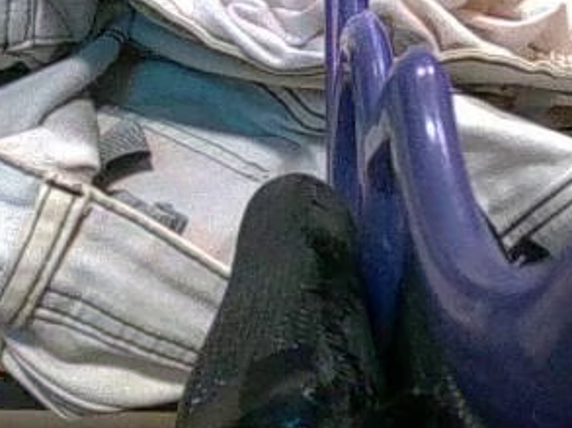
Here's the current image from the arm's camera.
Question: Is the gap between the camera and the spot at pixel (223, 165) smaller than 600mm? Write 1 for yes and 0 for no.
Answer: 1

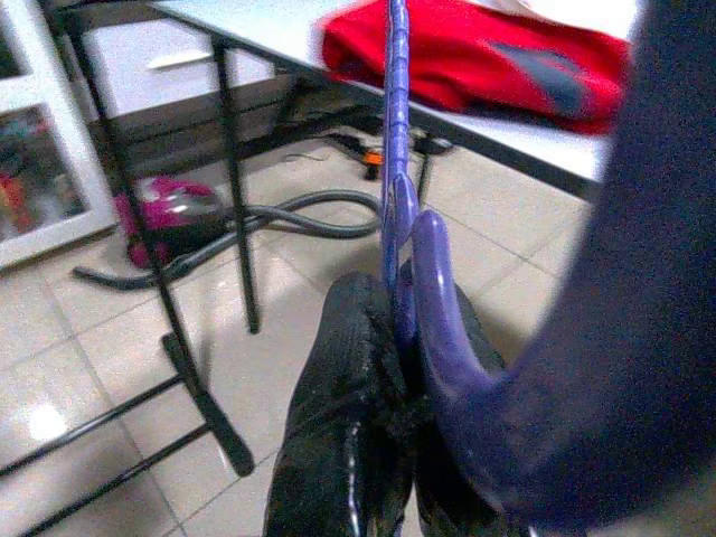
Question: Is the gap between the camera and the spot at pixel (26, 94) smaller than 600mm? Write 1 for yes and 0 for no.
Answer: 0

